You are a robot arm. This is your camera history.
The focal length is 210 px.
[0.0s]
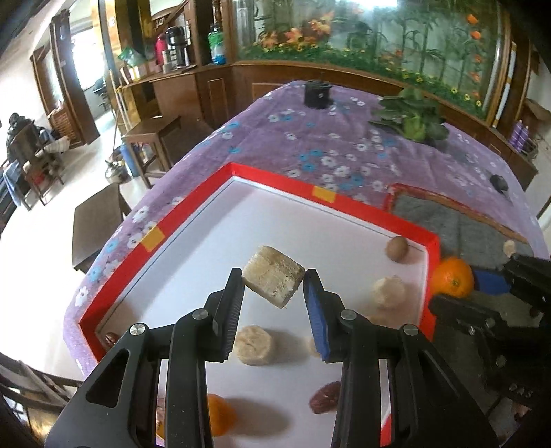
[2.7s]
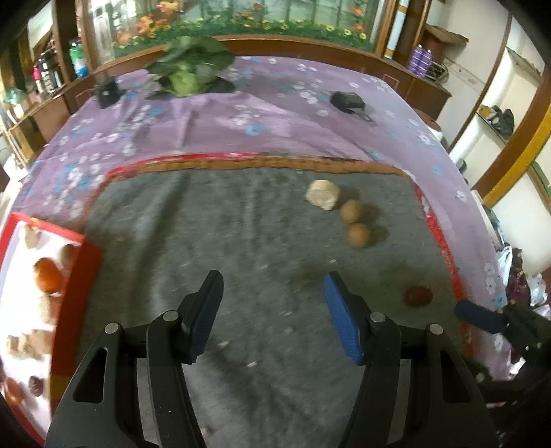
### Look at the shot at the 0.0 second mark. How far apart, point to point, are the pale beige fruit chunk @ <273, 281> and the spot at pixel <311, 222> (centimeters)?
Approx. 12.5 centimeters

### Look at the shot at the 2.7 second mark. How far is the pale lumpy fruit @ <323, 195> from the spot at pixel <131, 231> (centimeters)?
Approx. 17.6 centimeters

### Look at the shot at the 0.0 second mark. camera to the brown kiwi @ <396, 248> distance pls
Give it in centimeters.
Approx. 17.4 centimeters

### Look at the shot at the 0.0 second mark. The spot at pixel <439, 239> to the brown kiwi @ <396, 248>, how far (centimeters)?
Approx. 9.3 centimeters

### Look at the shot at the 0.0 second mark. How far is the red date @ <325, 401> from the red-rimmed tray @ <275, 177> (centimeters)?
Approx. 21.9 centimeters

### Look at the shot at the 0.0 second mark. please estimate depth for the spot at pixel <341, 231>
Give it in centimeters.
Approx. 21.0 centimeters

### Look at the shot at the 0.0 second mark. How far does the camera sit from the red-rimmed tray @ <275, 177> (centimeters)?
Approx. 23.6 centimeters

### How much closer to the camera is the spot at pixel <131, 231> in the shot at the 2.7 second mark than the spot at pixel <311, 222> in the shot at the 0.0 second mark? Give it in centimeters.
5.7 centimeters

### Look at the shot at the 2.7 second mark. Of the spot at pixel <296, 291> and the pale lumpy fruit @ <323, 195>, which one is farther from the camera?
The pale lumpy fruit @ <323, 195>

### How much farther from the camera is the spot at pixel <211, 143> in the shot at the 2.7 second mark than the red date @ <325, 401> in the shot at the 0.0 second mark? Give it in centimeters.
13.1 centimeters

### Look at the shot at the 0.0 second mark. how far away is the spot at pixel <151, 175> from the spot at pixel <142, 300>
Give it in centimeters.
Approx. 152.2 centimeters

